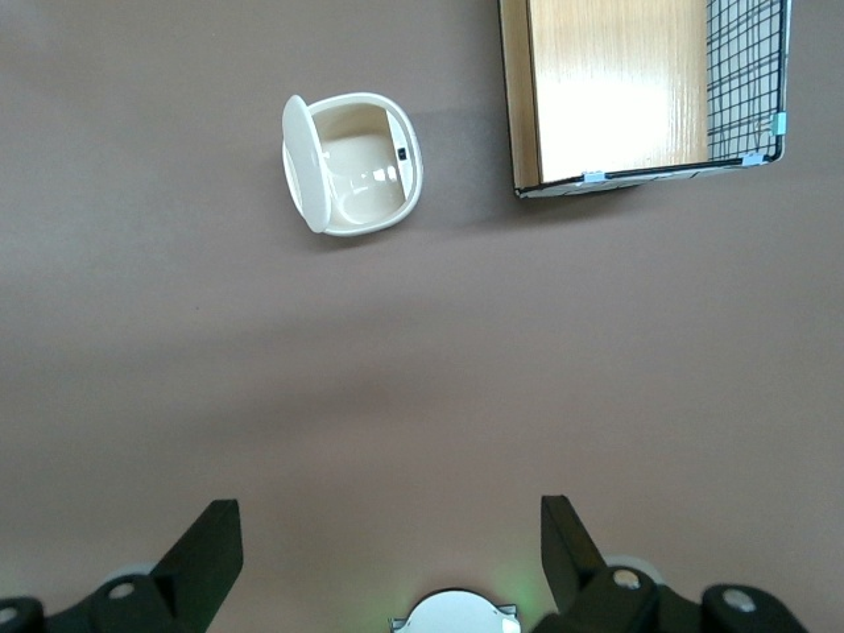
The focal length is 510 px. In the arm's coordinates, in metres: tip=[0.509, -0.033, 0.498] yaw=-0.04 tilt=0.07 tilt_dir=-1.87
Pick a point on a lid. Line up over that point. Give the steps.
Lid: pixel (300, 165)
Spot straight below the gripper: (428, 282)
Error right in the image ≈ -0.115 m
Error up in the image ≈ 0.132 m
Image right, in the arm's axes = (cos(yaw), sin(yaw)) = (cos(-0.04), sin(-0.04)) = (0.999, -0.040)
Image up, in the arm's axes = (-sin(yaw), cos(yaw)) = (0.040, 0.999)
Move = error right × image right + error up × image up = -0.115 × (0.999, -0.040) + 0.132 × (0.040, 0.999) = (-0.110, 0.136) m
Goal = tip + move = (0.509, -0.033) + (-0.110, 0.136) = (0.399, 0.103) m
Length of the move = √((-0.110)² + 0.136²) = 0.175 m
Already lined up (within 0.02 m)? 0.175 ≥ 0.02, so no
